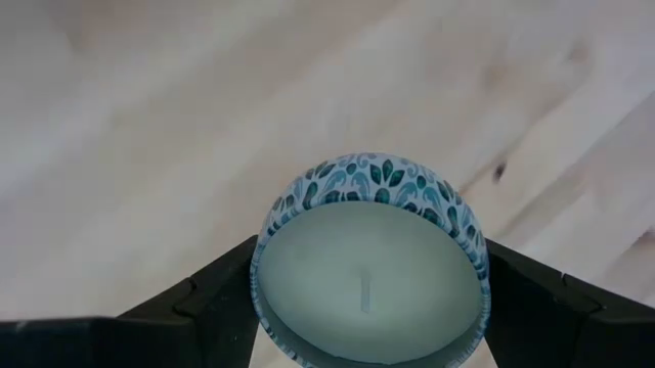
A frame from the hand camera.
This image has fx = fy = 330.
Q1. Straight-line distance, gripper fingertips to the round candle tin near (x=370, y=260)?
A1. Approximately 0.023 meters.

